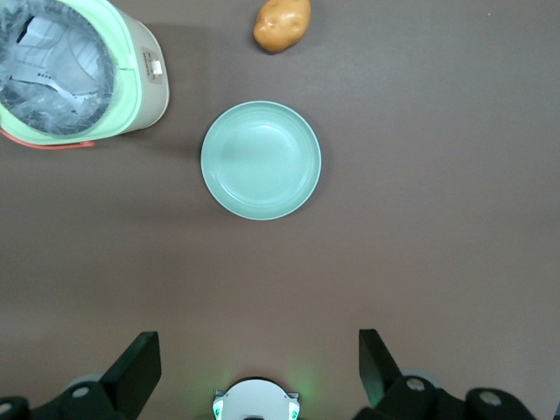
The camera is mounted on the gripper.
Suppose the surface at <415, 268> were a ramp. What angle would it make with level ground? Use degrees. 0
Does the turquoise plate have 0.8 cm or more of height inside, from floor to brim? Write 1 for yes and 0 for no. 1
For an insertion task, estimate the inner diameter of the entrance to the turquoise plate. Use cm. 18.2
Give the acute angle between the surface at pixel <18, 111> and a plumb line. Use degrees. 86
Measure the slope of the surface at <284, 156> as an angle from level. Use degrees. 2
